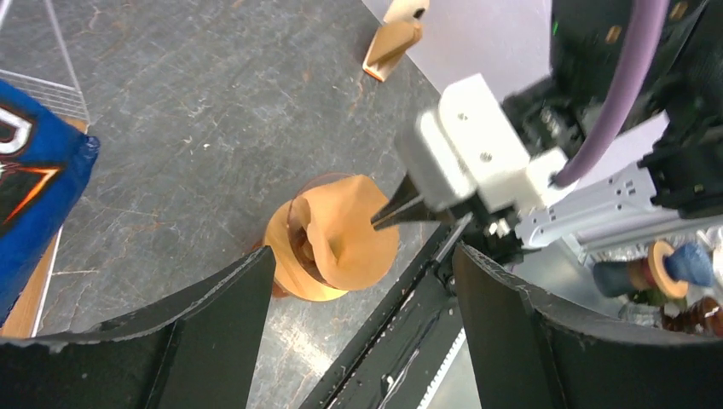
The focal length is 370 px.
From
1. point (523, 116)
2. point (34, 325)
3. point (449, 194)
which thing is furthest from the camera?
point (34, 325)

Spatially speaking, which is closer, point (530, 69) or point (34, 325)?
point (34, 325)

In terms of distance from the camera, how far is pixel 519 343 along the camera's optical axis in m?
0.085

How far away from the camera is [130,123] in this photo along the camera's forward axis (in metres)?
0.490

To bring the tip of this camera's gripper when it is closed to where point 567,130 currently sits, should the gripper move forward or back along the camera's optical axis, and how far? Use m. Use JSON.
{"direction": "forward", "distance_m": 0.065}

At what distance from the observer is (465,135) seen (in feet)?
0.509

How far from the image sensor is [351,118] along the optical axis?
2.237 feet

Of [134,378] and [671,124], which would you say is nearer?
[134,378]

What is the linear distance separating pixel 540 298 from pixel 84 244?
1.633 feet

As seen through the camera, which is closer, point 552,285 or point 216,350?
point 216,350

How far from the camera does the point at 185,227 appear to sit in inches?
18.90

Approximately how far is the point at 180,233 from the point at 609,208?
1.788 ft

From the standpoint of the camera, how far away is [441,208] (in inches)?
6.56

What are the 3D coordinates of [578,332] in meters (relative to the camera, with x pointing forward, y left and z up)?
(0.064, -0.037, -0.022)

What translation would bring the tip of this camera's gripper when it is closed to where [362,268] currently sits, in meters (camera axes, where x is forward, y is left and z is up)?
(0.214, 0.003, -0.044)

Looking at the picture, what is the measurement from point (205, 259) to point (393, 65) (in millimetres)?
510

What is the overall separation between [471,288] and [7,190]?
280 millimetres

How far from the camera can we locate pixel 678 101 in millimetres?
205

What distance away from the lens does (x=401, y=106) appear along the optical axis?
0.758m

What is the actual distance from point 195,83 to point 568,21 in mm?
538

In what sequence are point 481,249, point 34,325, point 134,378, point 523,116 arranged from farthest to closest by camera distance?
point 481,249 > point 34,325 > point 523,116 > point 134,378

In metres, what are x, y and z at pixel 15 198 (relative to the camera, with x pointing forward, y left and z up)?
(0.231, 0.222, 0.004)

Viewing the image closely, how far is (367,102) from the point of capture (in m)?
0.713

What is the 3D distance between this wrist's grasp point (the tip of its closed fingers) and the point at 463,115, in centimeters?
7.2

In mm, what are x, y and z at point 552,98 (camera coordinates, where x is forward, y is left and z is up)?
(207, -105, 61)

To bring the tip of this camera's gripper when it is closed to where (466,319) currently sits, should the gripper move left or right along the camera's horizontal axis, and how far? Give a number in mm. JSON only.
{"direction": "right", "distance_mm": 37}

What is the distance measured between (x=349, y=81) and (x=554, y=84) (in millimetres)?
556
